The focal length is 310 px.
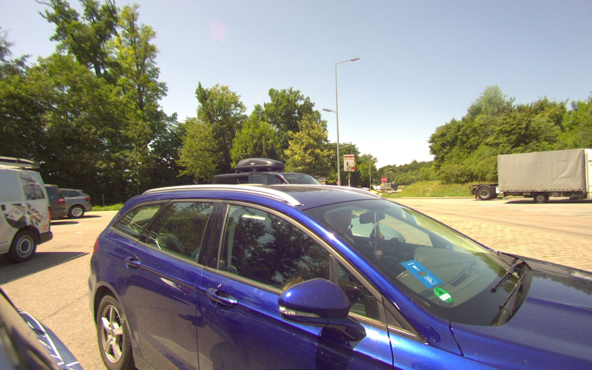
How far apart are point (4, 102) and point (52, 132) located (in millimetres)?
4107

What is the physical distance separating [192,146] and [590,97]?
44547mm

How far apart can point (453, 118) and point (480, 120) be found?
3834mm

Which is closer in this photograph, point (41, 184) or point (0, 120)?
point (41, 184)

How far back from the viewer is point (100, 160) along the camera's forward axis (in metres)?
24.8

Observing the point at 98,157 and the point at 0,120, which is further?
the point at 98,157

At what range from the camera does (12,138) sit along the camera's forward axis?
21607mm

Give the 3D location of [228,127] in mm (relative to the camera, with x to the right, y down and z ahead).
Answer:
(-10254, -9010, 50352)

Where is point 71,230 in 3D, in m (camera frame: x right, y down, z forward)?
(-8.16, 1.68, 11.42)

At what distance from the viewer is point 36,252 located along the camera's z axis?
700 cm

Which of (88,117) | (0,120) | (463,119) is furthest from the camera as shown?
(463,119)

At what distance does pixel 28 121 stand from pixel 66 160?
5.15 metres

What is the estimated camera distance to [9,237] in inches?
235

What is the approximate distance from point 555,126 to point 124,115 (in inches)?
1873

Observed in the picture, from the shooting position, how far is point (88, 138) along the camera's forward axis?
83.1 feet

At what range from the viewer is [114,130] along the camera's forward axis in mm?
28655

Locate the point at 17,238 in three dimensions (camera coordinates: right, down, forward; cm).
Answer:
(-551, 106, 618)

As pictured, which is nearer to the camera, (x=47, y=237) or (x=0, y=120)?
(x=47, y=237)

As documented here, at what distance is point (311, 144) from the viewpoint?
24.5 m

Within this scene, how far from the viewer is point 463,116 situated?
162 feet

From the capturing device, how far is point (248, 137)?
35477mm

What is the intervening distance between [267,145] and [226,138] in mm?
11923

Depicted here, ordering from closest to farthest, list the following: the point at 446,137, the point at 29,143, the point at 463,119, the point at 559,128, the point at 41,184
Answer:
1. the point at 41,184
2. the point at 29,143
3. the point at 559,128
4. the point at 446,137
5. the point at 463,119
